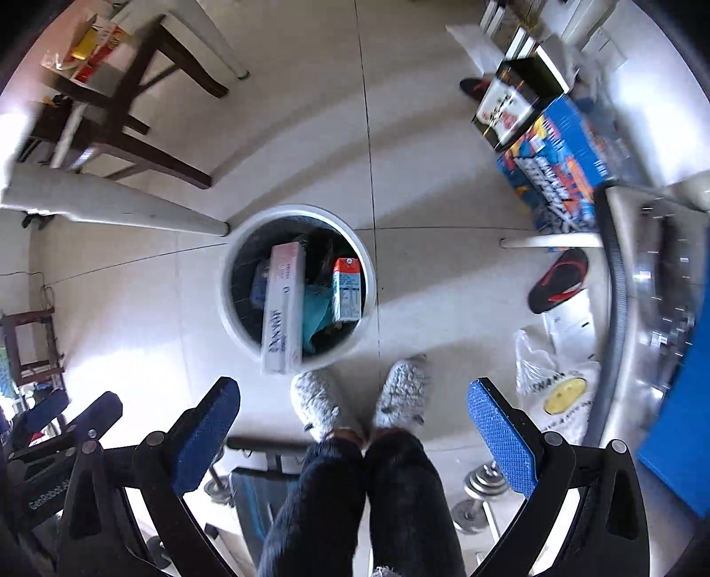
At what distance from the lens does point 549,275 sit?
1.893 ft

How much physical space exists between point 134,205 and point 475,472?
1020 mm

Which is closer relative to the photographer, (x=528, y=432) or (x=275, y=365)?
(x=528, y=432)

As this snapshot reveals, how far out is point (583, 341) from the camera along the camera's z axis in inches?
22.48

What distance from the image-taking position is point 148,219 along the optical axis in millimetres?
376

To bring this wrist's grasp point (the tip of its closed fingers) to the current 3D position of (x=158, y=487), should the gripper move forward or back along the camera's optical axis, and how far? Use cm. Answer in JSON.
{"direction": "back", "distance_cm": 8.3}

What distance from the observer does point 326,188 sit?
0.634m

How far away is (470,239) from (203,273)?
71.9 centimetres

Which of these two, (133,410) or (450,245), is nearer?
(450,245)

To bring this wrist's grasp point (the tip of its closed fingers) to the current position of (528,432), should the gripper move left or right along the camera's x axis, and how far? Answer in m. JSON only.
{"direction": "right", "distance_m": 0.060}

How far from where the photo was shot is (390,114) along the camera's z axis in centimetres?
60.0

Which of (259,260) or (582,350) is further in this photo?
(582,350)

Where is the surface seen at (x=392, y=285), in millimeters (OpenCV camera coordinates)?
(86, -38, 638)

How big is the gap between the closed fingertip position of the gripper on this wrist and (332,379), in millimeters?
561

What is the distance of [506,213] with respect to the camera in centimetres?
59.2

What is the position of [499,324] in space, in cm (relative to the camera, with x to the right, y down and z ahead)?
(36.3, 5.7, 61.7)

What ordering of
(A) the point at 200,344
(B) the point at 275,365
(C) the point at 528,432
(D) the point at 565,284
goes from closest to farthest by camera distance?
(C) the point at 528,432 < (B) the point at 275,365 < (D) the point at 565,284 < (A) the point at 200,344

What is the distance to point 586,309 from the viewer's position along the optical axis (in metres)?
0.565

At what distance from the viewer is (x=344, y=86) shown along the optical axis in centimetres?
60.2

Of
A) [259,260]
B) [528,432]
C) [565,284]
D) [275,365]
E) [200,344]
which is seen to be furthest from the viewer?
[200,344]

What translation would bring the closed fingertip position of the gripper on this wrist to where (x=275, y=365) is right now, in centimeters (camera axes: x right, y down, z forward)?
(-11.5, 5.4, 24.2)

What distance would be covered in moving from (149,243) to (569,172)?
114.6 centimetres

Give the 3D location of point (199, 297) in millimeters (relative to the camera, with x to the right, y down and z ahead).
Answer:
(-446, -14, 692)

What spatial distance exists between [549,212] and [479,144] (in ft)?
0.857

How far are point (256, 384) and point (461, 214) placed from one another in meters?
0.696

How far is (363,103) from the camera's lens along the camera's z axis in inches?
23.76

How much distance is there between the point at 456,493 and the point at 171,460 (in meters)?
0.905
